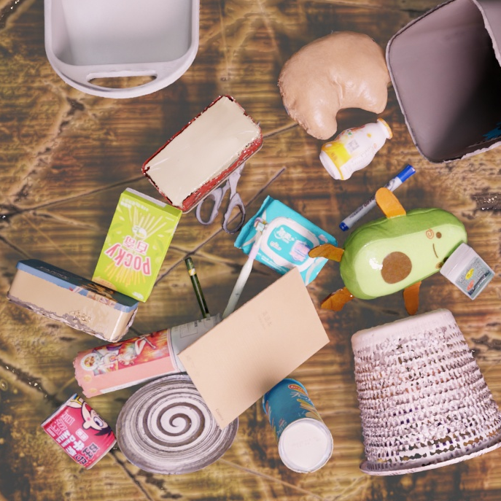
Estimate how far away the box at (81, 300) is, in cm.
94.9
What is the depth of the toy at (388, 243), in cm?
98.2
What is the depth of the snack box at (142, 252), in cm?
95.5
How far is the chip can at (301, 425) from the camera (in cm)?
92.7
